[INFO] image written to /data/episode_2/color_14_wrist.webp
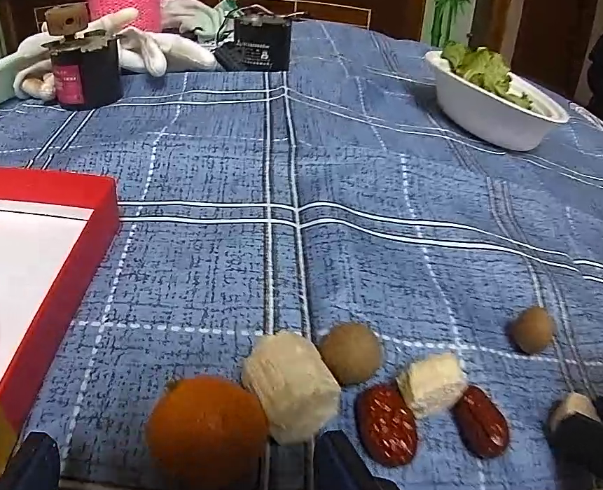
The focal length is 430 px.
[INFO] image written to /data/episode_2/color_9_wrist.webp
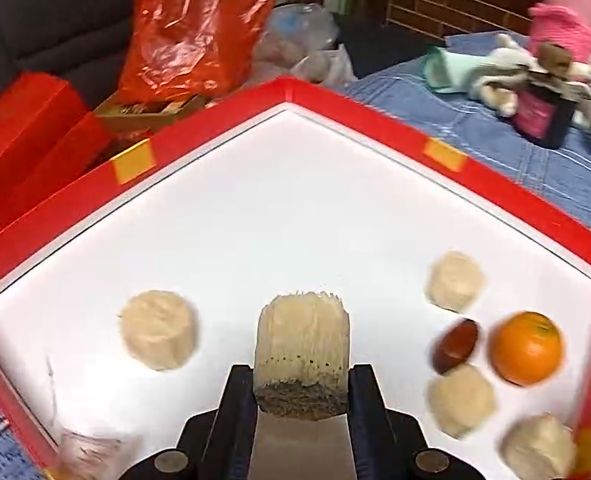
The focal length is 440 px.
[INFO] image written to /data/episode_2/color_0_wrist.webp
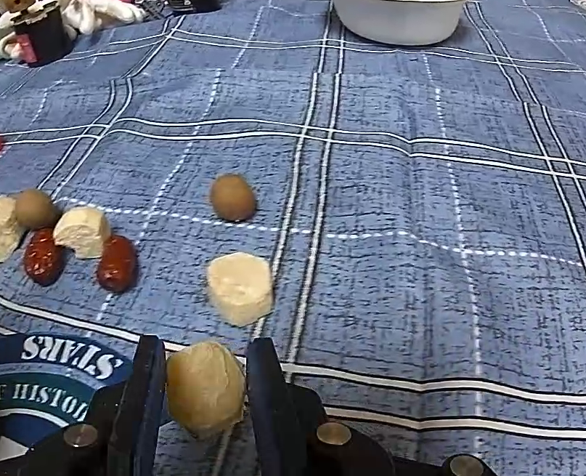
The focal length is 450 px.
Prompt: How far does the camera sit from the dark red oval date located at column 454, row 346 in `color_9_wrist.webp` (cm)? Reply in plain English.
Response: From where the picture was taken, the dark red oval date located at column 454, row 346 in `color_9_wrist.webp` is about 17 cm away.

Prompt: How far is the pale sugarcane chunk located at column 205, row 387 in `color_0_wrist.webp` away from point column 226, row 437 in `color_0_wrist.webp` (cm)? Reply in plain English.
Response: A string stretched from the pale sugarcane chunk located at column 205, row 387 in `color_0_wrist.webp` to point column 226, row 437 in `color_0_wrist.webp` would measure 4 cm.

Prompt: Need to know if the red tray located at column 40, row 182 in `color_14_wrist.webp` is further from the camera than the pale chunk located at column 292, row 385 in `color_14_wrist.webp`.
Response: yes

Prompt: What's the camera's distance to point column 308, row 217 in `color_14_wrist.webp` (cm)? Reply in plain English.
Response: Relative to the camera, point column 308, row 217 in `color_14_wrist.webp` sits at a depth of 23 cm.

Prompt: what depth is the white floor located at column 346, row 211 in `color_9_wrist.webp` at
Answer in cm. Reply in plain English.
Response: Along the camera's viewing axis, the white floor located at column 346, row 211 in `color_9_wrist.webp` is 24 cm out.

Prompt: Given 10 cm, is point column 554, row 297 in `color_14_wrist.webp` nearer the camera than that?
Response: no

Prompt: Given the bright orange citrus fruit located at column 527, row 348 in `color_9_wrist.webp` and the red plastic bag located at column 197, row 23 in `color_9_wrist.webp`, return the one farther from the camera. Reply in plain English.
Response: Ranking the bright orange citrus fruit located at column 527, row 348 in `color_9_wrist.webp` and the red plastic bag located at column 197, row 23 in `color_9_wrist.webp` by depth, the farther comes out as the red plastic bag.

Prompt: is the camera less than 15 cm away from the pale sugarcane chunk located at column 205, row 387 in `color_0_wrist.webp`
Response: yes

